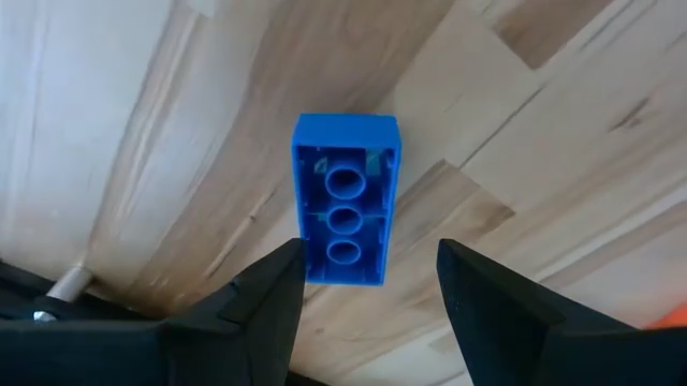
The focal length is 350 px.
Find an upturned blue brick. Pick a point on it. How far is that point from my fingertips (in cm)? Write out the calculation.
Where the fingertips would meet: pixel (378, 257), depth ≈ 11.0 cm
Upturned blue brick: pixel (346, 201), depth ≈ 11.6 cm
Forward = object depth - fingertip depth = 11.6 - 11.0 = 0.6 cm
Right of the fingertips ≈ -1.0 cm
Down from the fingertips ≈ -1.8 cm
Distance = √(forward² + right² + down²) = √(0.6² + (-1.0)² + (-1.8)²) = 2.1 cm
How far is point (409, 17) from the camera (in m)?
0.102
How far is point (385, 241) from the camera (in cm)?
12.5
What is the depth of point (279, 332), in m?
0.074
